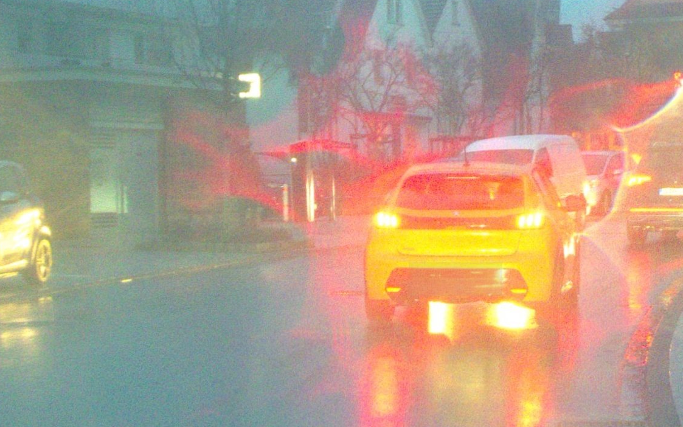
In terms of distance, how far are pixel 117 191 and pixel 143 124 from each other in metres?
1.47

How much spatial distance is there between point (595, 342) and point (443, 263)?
142 centimetres

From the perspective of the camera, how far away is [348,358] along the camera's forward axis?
57.2 feet

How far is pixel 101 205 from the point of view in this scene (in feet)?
120

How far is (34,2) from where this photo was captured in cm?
6308

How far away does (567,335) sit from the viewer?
57.2 feet

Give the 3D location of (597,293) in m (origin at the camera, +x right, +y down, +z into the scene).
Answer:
(2.13, 0.66, 17.31)

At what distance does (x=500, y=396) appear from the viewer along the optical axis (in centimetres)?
1739

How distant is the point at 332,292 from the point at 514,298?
1.52m

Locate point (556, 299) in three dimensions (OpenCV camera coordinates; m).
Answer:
(1.80, 0.71, 17.44)

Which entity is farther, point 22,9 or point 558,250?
point 22,9

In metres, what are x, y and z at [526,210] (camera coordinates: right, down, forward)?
(1.54, -0.03, 17.43)

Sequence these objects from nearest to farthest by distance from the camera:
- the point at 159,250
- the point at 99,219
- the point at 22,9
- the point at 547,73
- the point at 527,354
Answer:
the point at 527,354, the point at 159,250, the point at 99,219, the point at 547,73, the point at 22,9

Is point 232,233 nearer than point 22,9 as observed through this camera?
Yes

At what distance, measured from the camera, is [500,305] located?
56.9ft

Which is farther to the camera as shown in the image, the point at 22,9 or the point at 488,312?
the point at 22,9

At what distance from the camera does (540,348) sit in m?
17.2

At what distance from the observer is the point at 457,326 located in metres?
17.4

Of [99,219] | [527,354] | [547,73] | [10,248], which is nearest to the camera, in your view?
[527,354]

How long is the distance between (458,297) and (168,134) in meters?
22.2

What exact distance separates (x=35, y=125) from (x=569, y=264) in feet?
68.5

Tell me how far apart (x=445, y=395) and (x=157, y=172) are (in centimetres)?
2172

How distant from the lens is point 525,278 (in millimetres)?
17408
